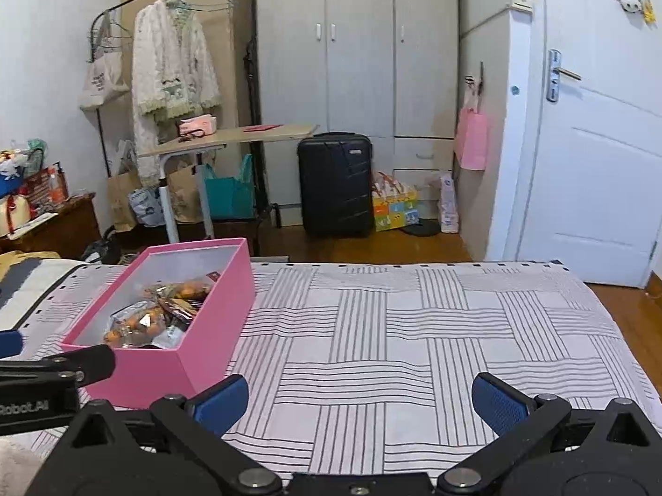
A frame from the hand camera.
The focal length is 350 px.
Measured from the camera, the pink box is 35.9cm away.
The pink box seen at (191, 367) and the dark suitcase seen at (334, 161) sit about 143.4cm from each other.
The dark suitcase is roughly 35.0cm across.
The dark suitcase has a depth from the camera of 158.4cm.
